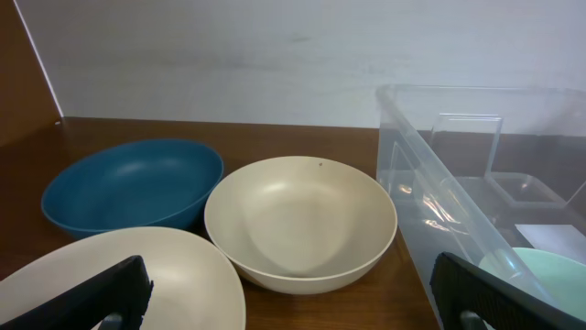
Find the left/right offset of the blue plate @ (143, 183) relative to the tips of the gripper.
[1] left by 0.218 m
[2] right by 0.218 m
[1] left by 0.218 m
Find the left/right offset of the white bowl @ (302, 214) relative to the tips of the gripper.
Right by 0.011 m
how far ahead along the gripper direction is the blue plate @ (143, 183)
[1] 0.073 m
[2] 0.300 m
[3] 0.036 m
[4] 0.148 m
[2] 0.300 m
How far must the jaws travel forward to reach the level of the white bowl @ (302, 214)?
[1] 0.237 m
[2] 0.140 m
[3] 0.679 m
[4] 0.401 m
[1] 0.237 m
